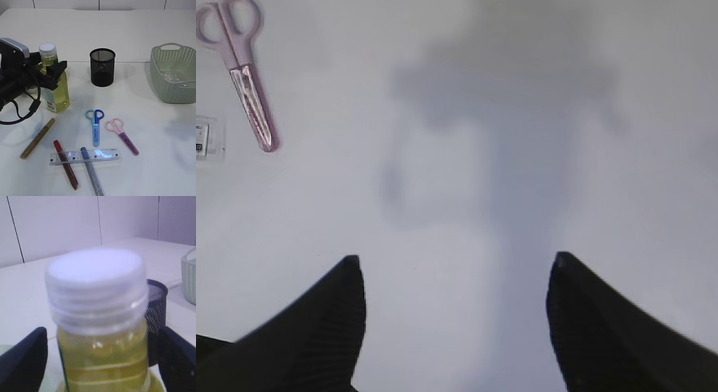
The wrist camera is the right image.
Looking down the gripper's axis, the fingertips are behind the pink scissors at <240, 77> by 0.226 m.
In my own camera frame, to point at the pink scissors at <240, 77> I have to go up.
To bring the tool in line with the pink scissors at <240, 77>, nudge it left.
